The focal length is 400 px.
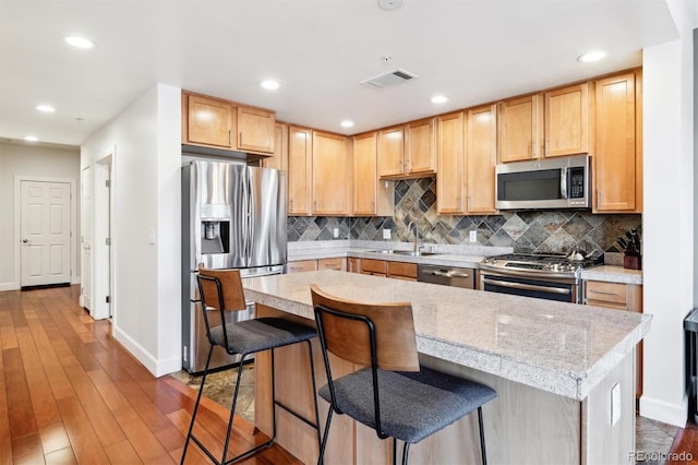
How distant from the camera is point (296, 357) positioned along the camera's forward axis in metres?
2.07

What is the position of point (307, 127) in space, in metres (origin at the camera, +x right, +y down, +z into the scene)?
(-0.49, -1.23, 4.66)

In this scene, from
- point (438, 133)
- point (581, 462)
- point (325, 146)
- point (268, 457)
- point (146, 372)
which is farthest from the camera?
point (325, 146)

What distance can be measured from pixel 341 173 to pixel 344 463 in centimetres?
369

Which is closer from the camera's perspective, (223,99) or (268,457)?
(268,457)

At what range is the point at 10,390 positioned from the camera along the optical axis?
2969mm

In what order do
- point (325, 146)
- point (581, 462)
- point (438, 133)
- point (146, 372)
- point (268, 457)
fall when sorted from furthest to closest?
1. point (325, 146)
2. point (438, 133)
3. point (146, 372)
4. point (268, 457)
5. point (581, 462)

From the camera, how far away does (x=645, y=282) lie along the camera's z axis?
254 cm

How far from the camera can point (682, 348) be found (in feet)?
7.94

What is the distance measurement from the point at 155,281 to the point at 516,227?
3300 millimetres

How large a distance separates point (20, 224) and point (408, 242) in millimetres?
6913

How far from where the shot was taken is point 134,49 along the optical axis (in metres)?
2.59

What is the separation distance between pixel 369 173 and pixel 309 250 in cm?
121

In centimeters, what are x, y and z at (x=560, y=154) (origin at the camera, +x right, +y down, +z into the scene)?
(171, -63, 323)

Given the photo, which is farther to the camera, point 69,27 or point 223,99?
point 223,99

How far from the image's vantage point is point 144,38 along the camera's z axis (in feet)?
8.00

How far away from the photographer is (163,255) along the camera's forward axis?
3252mm

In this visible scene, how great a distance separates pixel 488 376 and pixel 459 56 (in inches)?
86.1

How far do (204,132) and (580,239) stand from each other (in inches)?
134

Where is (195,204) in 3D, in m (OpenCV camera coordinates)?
(-1.24, -0.23, 3.22)

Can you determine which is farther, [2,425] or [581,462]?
[2,425]

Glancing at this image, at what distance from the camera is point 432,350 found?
1177mm

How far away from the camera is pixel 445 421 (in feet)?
3.63
